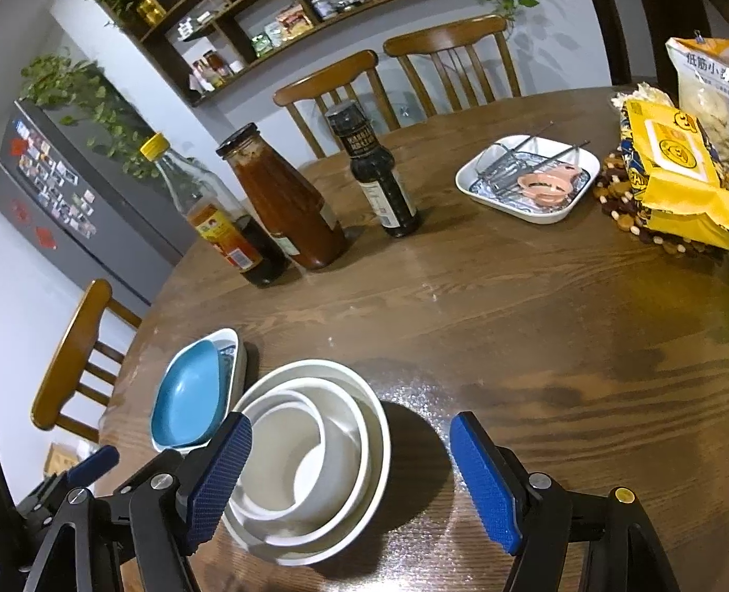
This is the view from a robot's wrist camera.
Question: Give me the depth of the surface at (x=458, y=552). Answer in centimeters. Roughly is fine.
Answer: 15 cm

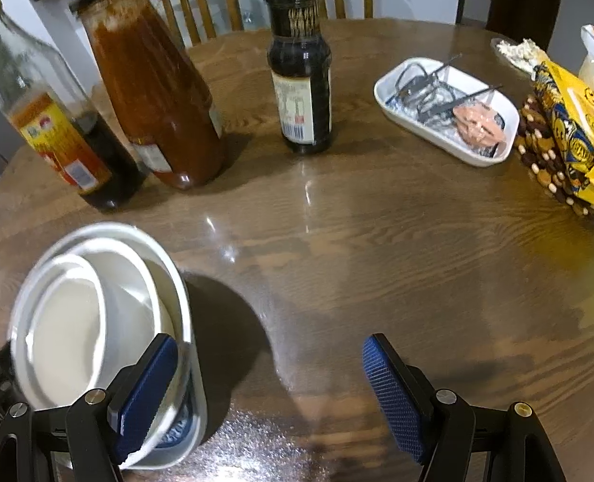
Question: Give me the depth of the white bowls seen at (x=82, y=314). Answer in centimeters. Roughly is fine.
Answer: 13 cm

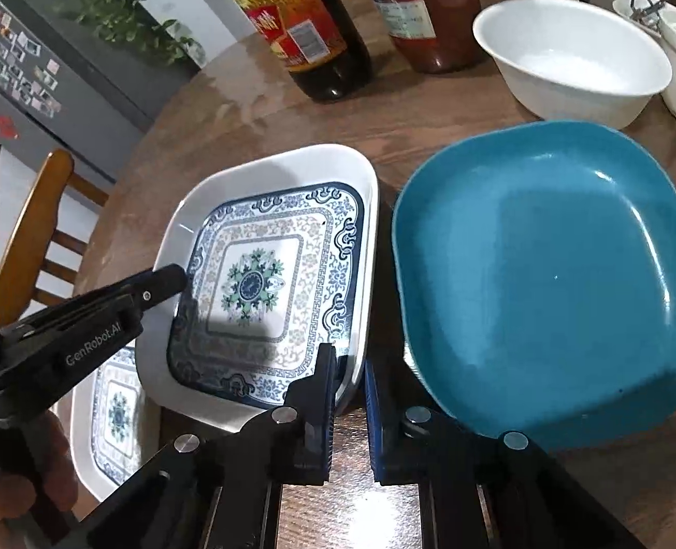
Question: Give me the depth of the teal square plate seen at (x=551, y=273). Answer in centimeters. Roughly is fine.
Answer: 10 cm

